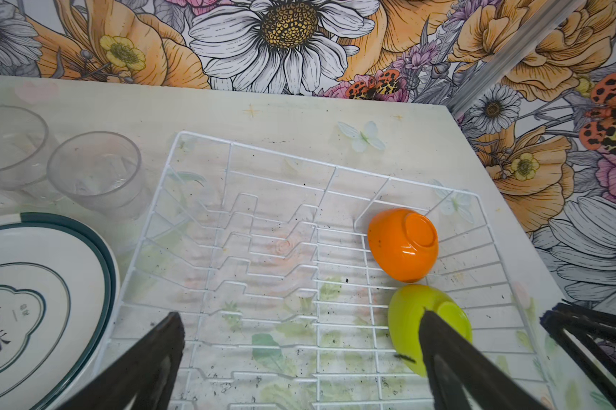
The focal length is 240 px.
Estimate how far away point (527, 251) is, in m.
0.523
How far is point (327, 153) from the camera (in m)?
0.492
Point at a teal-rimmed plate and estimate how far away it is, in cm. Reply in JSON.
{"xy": [44, 273], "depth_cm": 25.7}
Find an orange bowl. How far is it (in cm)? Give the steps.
Location: (403, 235)
Endpoints: (370, 247), (437, 243)
Size in pixels = sqrt((437 - 370)^2 + (247 - 243)^2) = 67 px
Physical size ≈ 10.0 cm
Distance from the camera = focal length * physical size / size in pixels = 240 * 10.0 / 67 = 35.8 cm
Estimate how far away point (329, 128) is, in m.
0.529
